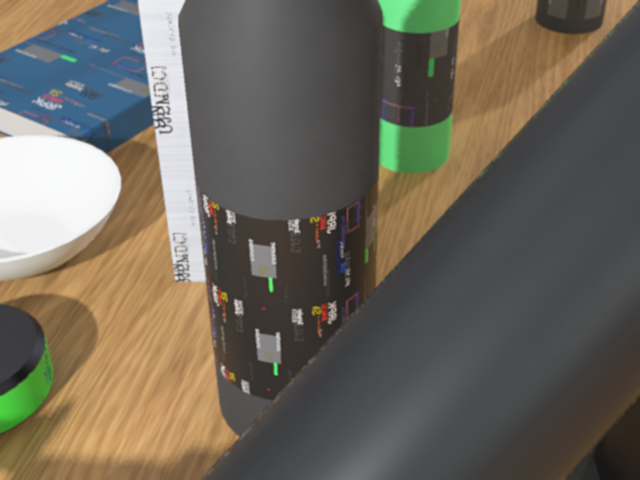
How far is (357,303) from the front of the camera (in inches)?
18.93

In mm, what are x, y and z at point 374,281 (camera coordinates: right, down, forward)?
(28, 21, 495)

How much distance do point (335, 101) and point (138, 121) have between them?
1.363 ft

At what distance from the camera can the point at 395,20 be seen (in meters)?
0.67

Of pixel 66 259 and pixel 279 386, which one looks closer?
pixel 279 386

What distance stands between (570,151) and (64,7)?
0.86m

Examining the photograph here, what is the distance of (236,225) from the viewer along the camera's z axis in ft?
1.44

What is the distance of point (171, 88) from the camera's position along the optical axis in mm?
555

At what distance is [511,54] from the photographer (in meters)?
0.90

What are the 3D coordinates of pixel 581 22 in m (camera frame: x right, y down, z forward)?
(0.246, -0.205, 0.921)

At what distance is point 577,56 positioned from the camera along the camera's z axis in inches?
35.10

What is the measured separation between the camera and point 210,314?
50.6 centimetres

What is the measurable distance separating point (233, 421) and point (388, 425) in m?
0.33

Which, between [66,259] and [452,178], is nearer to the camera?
[66,259]

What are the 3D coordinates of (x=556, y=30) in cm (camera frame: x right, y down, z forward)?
(22.5, -19.9, 93.1)

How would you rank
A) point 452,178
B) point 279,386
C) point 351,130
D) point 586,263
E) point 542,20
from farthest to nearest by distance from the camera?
point 542,20 > point 452,178 > point 279,386 > point 351,130 > point 586,263

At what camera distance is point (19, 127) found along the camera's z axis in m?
0.78

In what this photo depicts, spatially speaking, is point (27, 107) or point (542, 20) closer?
point (27, 107)

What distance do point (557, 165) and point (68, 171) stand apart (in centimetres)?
53.3

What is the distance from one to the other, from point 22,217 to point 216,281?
10.84 inches

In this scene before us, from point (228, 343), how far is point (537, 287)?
0.29 m

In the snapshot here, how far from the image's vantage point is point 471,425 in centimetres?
21.5

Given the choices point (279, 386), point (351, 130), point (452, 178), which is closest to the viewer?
point (351, 130)
